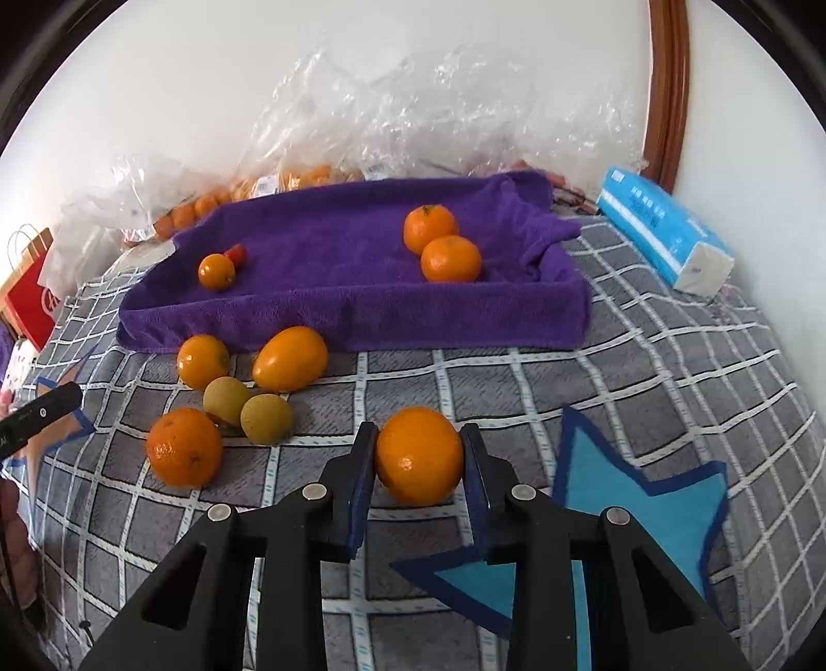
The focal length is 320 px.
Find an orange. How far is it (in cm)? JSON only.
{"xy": [419, 460], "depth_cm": 9.5}
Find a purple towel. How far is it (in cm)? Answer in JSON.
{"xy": [331, 264], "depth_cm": 24.1}
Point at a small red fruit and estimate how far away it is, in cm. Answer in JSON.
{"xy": [236, 252], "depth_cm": 23.6}
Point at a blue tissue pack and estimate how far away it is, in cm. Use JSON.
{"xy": [635, 196], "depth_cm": 23.9}
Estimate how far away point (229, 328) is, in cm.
16.7
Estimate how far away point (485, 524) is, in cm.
7.0
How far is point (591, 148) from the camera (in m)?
0.334
